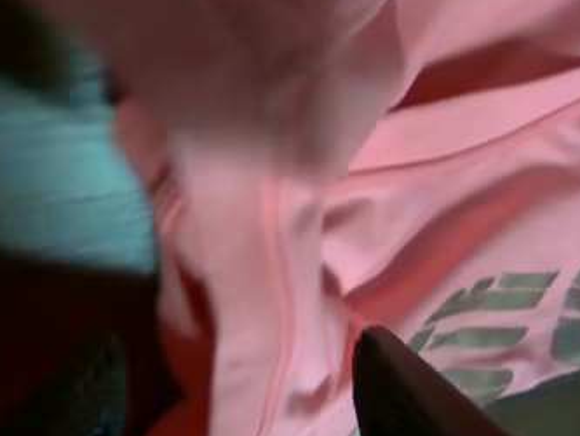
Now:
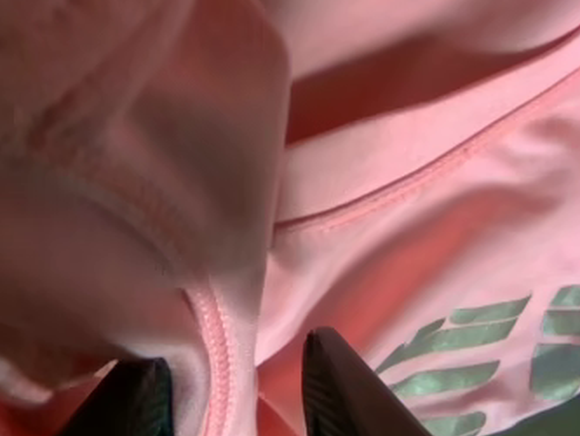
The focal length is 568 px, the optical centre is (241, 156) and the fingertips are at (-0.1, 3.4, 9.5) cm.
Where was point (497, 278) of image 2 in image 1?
[538, 245]
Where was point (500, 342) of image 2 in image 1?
[531, 310]
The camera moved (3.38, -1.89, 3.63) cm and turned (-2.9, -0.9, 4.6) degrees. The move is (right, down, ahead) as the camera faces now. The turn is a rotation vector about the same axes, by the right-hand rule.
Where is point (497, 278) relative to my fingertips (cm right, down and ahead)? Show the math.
Same point in image 1: (538, 245)
Lens distortion: small
With the camera's turn undone = (538, 245) rotated by (2.9, 0.9, -4.6) degrees = (553, 192)
Shift in y = 192 - 278 = -86 px
Pixels from centre = 192 - 156 = 36 px
Depth = (focal length × move down - pixels from centre × move ahead) / shift = (568 × (-1.89) - 36 × 3.63) / (-86) = (-1073.52 - 130.68) / (-86) = -1204.2 / (-86) = 14.0 cm
Right of the camera = (x - centre x) × depth / focal length = (497 - 241) × 14.0 / 568 = 6.3 cm
Down from the camera = (y - centre y) × depth / focal length = (278 - 156) × 14.0 / 568 = 3.0 cm
From the fingertips = (right, down, depth) - fingertips = (6.3, 3.0, 14.0) - (-0.1, 3.4, 9.5) = (6.4, -0.4, 4.5) cm
Would the fingertips close on that exact spot? no
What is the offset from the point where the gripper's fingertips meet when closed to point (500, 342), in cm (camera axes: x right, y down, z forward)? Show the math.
Same point in image 1: (531, 310)
Lens distortion: small
With the camera's turn undone = (531, 310) rotated by (2.9, 0.9, -4.6) degrees = (549, 257)
Shift in y = 257 - 342 = -85 px
Pixels from centre = 257 - 156 = 101 px
Depth = (focal length × move down - pixels from centre × move ahead) / shift = (568 × (-1.89) - 101 × 3.63) / (-85) = (-1073.52 - 366.63) / (-85) = -1440.15 / (-85) = 16.9 cm
Right of the camera = (x - centre x) × depth / focal length = (500 - 241) × 16.9 / 568 = 7.7 cm
Down from the camera = (y - centre y) × depth / focal length = (342 - 156) × 16.9 / 568 = 5.5 cm
From the fingertips = (right, down, depth) - fingertips = (7.7, 5.5, 16.9) - (-0.1, 3.4, 9.5) = (7.8, 2.1, 7.4) cm
Would the fingertips close on that exact spot? no
